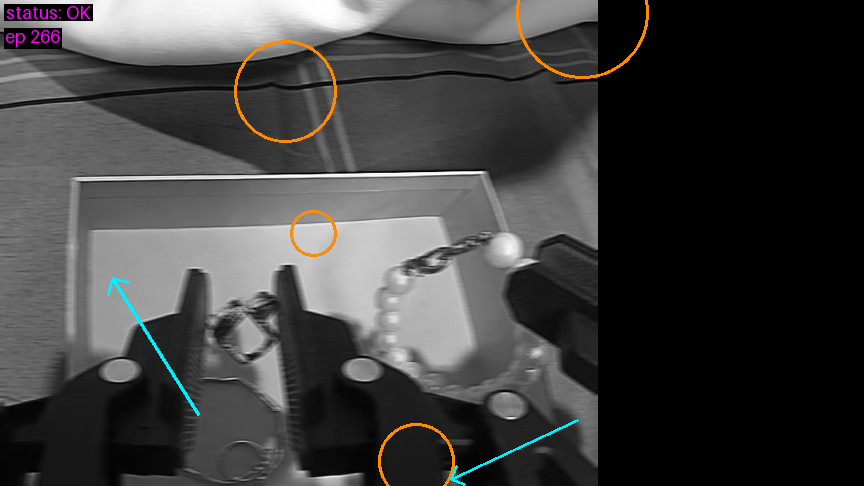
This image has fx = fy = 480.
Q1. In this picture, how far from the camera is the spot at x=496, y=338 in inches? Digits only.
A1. 9.0

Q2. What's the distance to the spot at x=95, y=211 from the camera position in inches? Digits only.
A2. 7.8

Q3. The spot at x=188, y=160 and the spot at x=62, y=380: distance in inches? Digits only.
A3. 5.1

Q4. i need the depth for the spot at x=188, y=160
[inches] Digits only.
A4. 9.7

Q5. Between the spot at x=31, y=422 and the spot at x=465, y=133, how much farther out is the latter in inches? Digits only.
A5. 8.8

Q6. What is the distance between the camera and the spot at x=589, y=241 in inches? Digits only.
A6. 11.0

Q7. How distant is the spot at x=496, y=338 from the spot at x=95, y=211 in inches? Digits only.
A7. 8.0

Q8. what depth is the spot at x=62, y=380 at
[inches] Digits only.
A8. 7.3

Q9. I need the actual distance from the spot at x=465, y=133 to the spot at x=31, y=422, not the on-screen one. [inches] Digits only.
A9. 11.4

